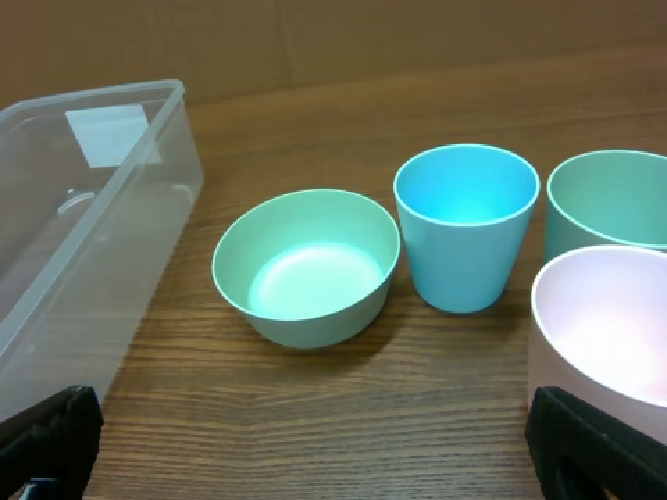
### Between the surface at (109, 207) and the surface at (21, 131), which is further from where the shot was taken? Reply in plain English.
That's the surface at (21, 131).

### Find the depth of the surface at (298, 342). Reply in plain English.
272 mm or so.

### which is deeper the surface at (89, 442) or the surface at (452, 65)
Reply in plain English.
The more distant is the surface at (452, 65).

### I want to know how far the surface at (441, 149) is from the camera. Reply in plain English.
The surface at (441, 149) sits about 274 mm away.

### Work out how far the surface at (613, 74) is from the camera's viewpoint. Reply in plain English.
Approximately 493 mm.

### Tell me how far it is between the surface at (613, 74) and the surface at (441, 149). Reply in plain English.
Close to 343 mm.

